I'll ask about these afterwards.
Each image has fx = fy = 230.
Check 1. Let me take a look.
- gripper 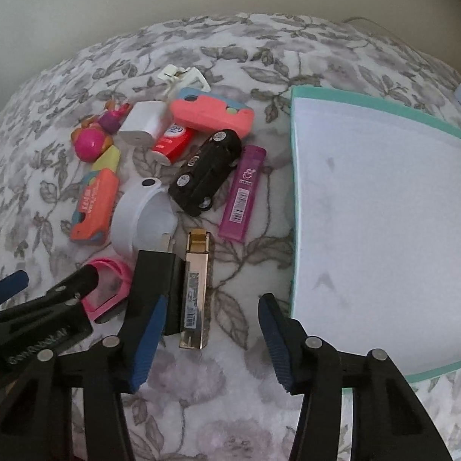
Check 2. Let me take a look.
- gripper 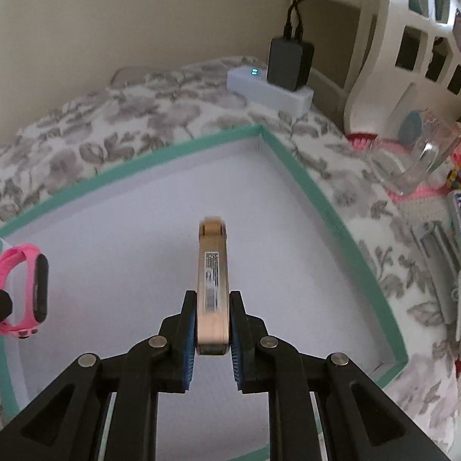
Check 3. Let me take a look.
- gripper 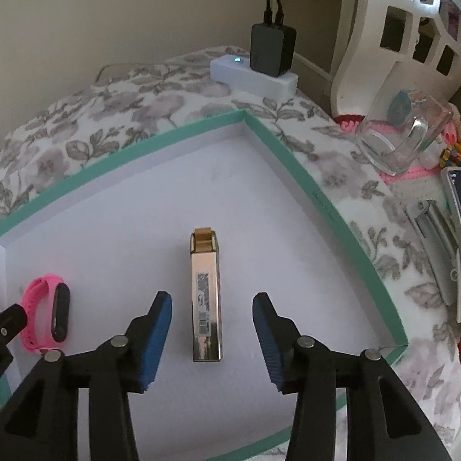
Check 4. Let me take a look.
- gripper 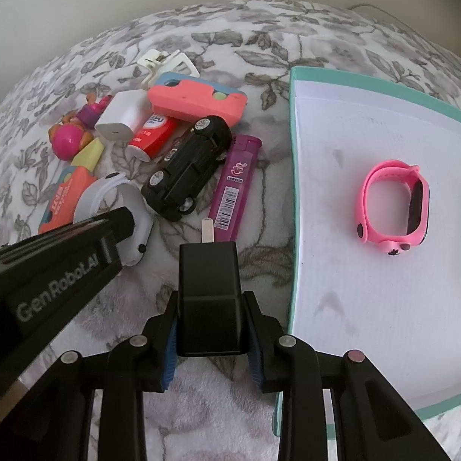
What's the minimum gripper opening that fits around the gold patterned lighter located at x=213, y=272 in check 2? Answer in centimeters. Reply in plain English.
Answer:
From the image, the width of the gold patterned lighter located at x=213, y=272 in check 2 is estimated at 1.5 centimeters.
